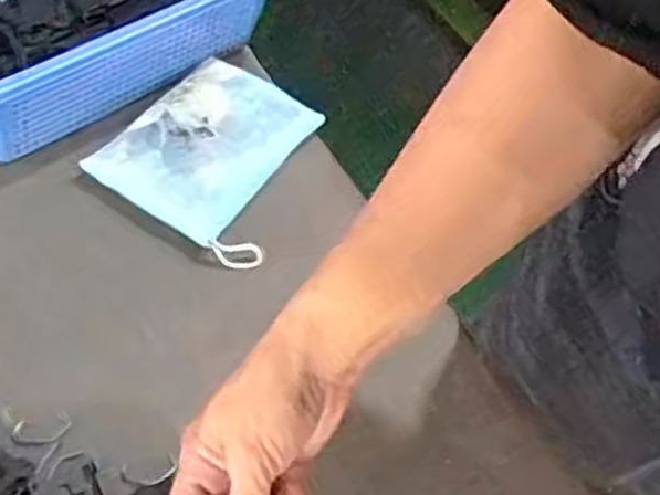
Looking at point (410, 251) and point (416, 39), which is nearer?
point (410, 251)

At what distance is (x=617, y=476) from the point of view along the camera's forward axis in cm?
43.4

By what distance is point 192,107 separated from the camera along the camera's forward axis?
644 millimetres

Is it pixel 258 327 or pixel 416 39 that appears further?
pixel 416 39

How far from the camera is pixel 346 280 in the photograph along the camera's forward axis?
385 millimetres

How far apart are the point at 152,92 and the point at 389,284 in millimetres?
369

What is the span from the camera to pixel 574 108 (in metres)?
0.35

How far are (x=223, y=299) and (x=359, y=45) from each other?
61.39 inches

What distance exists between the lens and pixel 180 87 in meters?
0.66

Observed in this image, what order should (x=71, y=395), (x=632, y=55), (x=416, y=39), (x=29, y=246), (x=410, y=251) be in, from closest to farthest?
(x=632, y=55) < (x=410, y=251) < (x=71, y=395) < (x=29, y=246) < (x=416, y=39)

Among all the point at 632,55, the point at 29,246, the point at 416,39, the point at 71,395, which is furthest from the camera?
the point at 416,39

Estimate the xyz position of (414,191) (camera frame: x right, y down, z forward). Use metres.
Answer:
(0.036, -0.025, 0.374)

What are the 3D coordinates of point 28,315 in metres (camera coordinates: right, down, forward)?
(-0.206, 0.046, 0.547)

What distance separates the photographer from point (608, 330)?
406mm

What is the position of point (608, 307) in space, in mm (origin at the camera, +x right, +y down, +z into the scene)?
(127, 27, 405)

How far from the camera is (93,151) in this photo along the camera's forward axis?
620 millimetres

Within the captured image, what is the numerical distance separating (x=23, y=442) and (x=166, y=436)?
8.6 cm

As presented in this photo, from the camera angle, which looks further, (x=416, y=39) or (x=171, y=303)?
(x=416, y=39)

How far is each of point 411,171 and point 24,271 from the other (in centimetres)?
32.1

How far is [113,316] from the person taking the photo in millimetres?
557

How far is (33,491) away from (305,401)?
0.19 m

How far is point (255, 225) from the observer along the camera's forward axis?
23.75 inches

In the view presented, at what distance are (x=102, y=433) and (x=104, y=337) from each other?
0.230ft
